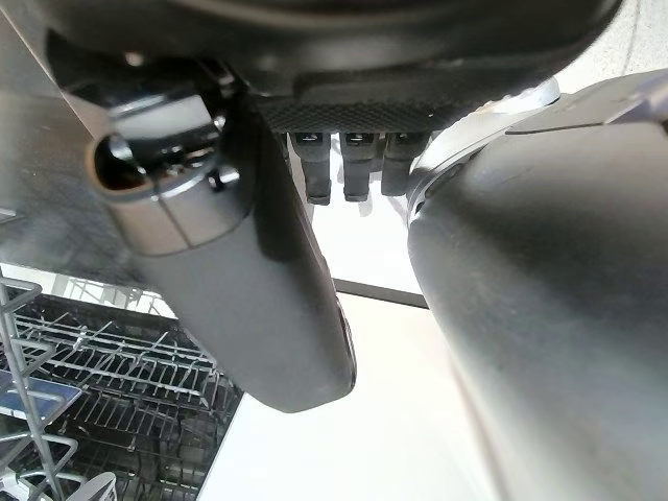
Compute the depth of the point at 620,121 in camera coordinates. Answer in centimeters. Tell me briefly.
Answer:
9.2 cm from the camera.
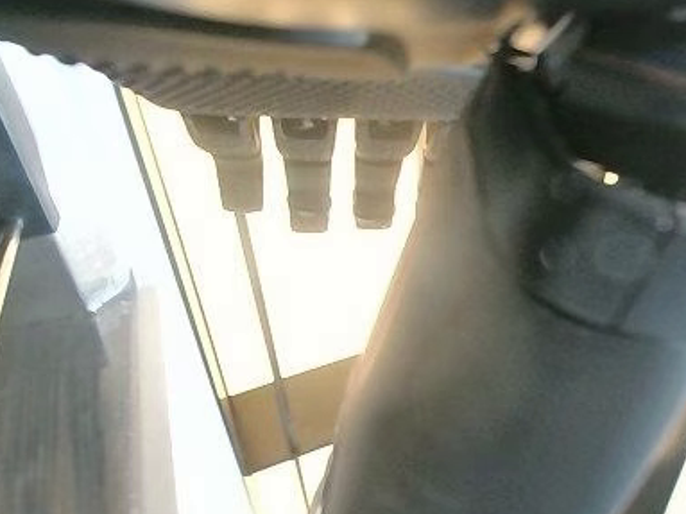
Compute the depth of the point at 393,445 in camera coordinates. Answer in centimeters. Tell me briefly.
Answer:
7.0 cm from the camera.
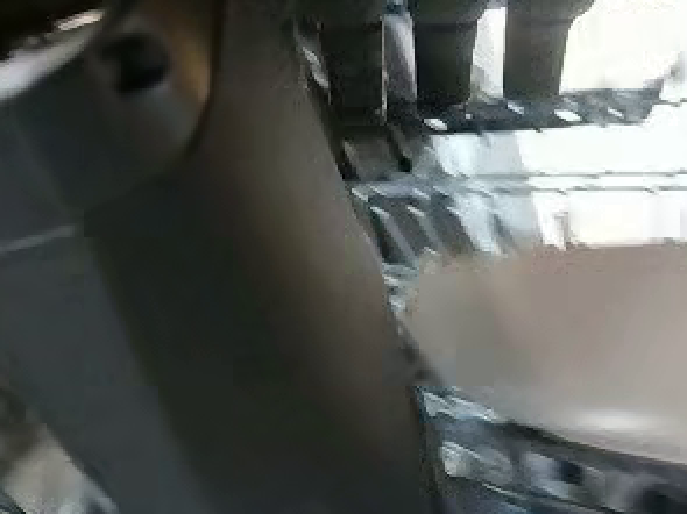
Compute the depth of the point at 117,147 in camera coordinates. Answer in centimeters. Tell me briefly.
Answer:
5.1 cm from the camera.
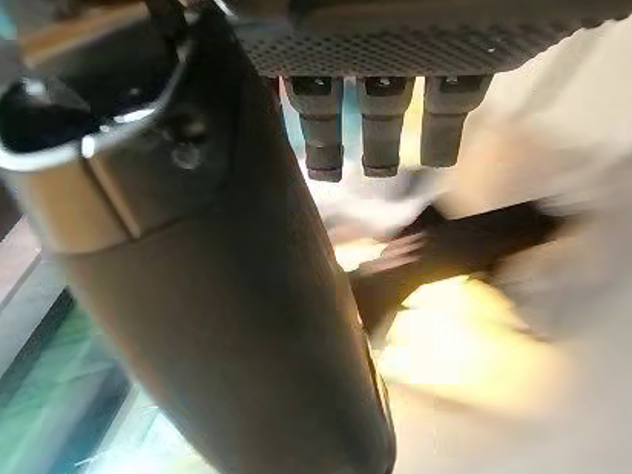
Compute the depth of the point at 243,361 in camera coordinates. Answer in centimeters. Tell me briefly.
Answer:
7.0 cm from the camera.
